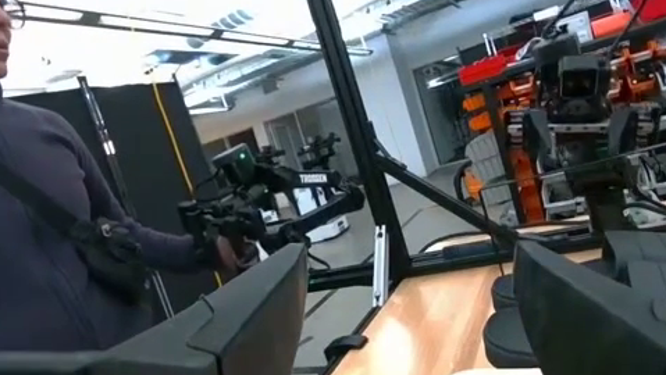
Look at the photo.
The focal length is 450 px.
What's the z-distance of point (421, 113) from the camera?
4864 mm
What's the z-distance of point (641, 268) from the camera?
335 mm
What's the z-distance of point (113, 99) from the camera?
2527 mm
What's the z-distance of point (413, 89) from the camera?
4871 mm
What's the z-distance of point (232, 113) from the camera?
4770 mm
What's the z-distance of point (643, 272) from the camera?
330 mm
